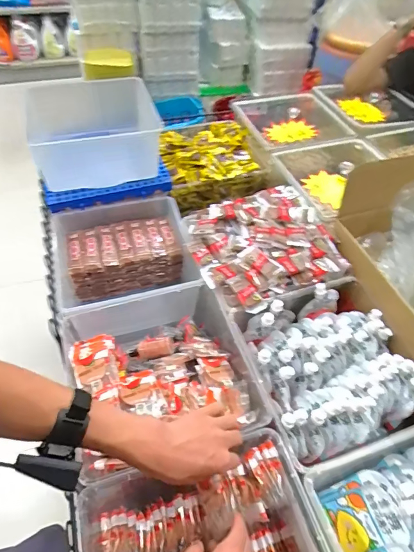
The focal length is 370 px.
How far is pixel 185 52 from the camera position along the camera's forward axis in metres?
1.961

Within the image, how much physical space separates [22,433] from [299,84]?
235.1 centimetres

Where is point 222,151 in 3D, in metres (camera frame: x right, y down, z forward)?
(0.042, -0.350, 1.051)

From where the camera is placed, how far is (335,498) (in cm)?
58.5

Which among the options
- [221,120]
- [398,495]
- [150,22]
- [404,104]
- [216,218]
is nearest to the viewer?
[398,495]

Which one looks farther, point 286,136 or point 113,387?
point 286,136

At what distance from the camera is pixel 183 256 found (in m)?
0.871

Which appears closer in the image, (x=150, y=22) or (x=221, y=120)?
(x=221, y=120)

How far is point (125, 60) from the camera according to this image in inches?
68.74

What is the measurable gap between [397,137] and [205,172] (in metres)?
0.574

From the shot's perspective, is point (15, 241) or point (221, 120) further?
point (15, 241)

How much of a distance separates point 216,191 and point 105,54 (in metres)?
1.380

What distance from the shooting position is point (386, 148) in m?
1.109

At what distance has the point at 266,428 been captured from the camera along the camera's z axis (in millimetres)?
567

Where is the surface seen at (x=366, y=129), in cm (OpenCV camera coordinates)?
(45.8, -42.1, 107.2)

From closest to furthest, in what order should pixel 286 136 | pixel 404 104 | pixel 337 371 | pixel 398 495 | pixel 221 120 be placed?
pixel 398 495
pixel 337 371
pixel 286 136
pixel 221 120
pixel 404 104

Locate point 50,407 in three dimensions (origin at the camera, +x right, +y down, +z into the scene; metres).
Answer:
(-0.169, 0.143, 0.406)

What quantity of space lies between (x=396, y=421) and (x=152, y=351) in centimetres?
45.5

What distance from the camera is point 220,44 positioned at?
207.6 cm

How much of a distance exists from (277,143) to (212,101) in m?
1.269

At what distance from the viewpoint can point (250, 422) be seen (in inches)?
22.50

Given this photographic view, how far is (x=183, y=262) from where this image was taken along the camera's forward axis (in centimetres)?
88.2

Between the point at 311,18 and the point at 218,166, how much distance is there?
152.9cm
